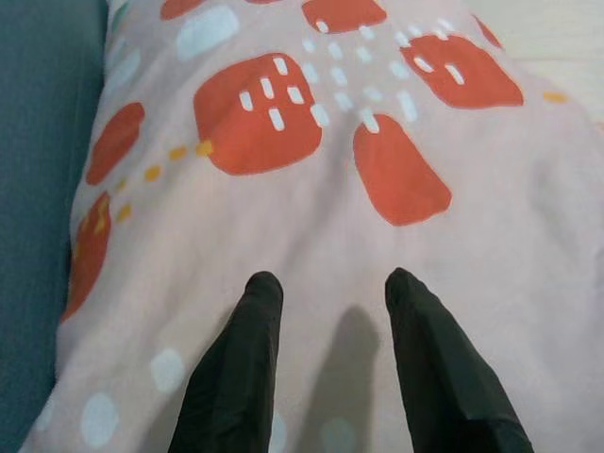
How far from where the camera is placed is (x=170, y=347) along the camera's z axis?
0.129 m

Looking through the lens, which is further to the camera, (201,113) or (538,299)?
(201,113)

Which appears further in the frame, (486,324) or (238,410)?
(486,324)

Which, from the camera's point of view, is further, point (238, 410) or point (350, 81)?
point (350, 81)

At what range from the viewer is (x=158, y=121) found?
192 millimetres

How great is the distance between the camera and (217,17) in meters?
0.229

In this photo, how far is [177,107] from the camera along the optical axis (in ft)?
0.630

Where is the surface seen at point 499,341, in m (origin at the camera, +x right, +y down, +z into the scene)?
(0.062, 0.037, 0.122)

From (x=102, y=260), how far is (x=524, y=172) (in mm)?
178

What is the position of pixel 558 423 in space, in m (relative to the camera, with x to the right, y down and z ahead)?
(0.073, 0.057, 0.109)

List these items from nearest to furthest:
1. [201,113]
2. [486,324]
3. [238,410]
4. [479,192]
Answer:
[238,410]
[486,324]
[479,192]
[201,113]

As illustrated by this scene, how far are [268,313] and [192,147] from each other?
112mm

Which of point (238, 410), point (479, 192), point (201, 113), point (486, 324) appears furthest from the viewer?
point (201, 113)

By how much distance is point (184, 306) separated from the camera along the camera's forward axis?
0.448ft

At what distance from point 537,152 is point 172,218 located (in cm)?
15.6

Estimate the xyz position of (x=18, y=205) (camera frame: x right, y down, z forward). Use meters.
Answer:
(-0.149, -0.010, 0.200)

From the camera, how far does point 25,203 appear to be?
0.205 m

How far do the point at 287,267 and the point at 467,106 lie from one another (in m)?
0.115

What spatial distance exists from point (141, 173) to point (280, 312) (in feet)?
0.381

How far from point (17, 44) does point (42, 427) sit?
24.7 cm

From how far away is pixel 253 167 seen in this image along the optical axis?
0.164 meters

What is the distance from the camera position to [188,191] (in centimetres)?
15.8

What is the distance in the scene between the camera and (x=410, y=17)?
214 millimetres
